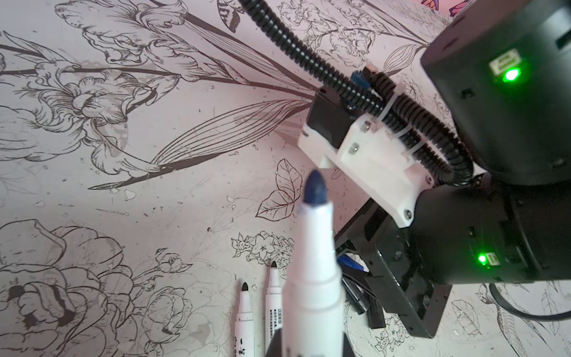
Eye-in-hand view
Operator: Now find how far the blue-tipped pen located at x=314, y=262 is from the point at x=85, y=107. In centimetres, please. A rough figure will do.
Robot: ~24 cm
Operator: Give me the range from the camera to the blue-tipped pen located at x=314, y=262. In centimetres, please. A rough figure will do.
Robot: ~6 cm
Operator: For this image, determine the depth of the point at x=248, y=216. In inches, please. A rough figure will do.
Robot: ~10 in
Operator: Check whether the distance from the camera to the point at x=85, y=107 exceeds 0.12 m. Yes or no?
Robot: yes
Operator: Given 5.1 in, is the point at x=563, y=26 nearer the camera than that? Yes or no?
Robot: yes
